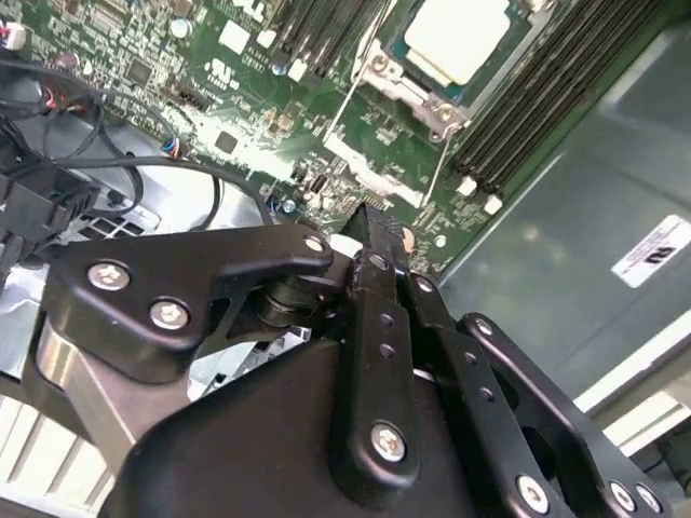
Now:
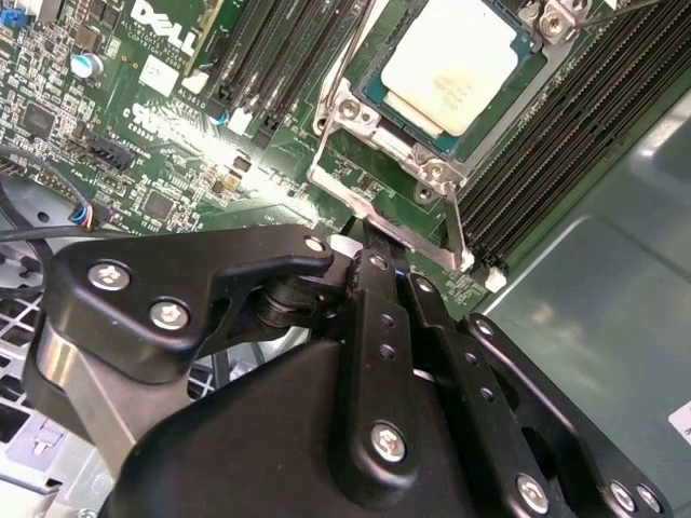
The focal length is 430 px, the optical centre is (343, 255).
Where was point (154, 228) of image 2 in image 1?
[221, 162]
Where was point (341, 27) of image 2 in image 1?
[374, 1]
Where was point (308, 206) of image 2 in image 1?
[343, 144]
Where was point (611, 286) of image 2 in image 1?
[580, 196]
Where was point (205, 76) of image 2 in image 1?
[274, 34]
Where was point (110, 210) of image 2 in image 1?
[188, 146]
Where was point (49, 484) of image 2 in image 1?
hidden
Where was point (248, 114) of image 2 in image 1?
[303, 66]
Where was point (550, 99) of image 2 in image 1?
[535, 56]
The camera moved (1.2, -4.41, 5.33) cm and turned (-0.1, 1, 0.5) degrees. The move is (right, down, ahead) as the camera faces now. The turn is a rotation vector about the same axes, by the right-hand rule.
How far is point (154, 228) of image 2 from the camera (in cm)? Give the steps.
In image 1: (221, 162)
Lens distortion: small
Corrected for the turn = (221, 162) rotated by (0.1, -1, -0.5) degrees = (212, 162)
Shift in y = 162 - 228 = -66 px
Pixels from centre = 162 - 255 = -93 px
Depth = (focal length * move down - pixels from centre * move ahead) / shift = (430 * (-4.41) - (-93) * 5.33) / (-66) = (-1896.3 - (-495.69)) / (-66) = -1400.61 / (-66) = 21.2 cm
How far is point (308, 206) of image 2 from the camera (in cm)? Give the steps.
In image 1: (343, 144)
Lens distortion: small
Corrected for the turn = (343, 144) rotated by (0.1, -1, -0.5) degrees = (335, 143)
Shift in y = 143 - 206 = -63 px
Pixels from centre = 143 - 255 = -112 px
Depth = (focal length * move down - pixels from centre * move ahead) / shift = (430 * (-4.41) - (-112) * 5.33) / (-63) = (-1896.3 - (-596.96)) / (-63) = -1299.34 / (-63) = 20.6 cm
